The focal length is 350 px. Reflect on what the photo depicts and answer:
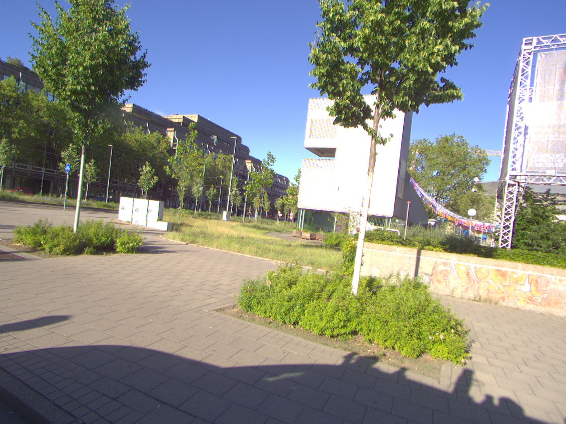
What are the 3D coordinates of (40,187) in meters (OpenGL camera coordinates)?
(-47.95, 4.77, -66.72)

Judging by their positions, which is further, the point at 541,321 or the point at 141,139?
the point at 141,139

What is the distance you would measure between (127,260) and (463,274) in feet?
24.8

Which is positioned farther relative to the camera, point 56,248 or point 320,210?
point 320,210

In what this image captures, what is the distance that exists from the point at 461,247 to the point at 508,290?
18.5ft

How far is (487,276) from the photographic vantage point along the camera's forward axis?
7826mm

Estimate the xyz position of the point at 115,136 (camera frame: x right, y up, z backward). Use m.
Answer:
(-4.38, 1.89, -8.93)

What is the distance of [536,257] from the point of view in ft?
39.3

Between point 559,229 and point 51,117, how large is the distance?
61.7 meters

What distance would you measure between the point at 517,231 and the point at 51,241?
53.2 ft

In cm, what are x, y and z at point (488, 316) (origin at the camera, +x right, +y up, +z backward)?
(369, -182, -645)

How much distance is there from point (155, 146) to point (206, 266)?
77366 mm

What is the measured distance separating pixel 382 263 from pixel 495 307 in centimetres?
247

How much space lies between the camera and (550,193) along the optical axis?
15.0 m

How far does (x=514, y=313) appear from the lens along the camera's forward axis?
698cm

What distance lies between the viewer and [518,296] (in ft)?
24.8

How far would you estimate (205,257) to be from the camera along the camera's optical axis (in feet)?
30.5

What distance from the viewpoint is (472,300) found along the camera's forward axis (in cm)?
789

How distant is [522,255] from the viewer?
12.1 metres

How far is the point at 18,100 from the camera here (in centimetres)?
4978

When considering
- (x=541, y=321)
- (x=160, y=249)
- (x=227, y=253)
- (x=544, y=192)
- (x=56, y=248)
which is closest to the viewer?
(x=541, y=321)

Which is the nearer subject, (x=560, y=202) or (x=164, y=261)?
(x=164, y=261)

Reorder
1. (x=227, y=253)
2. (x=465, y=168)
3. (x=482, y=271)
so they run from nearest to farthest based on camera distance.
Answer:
1. (x=482, y=271)
2. (x=227, y=253)
3. (x=465, y=168)
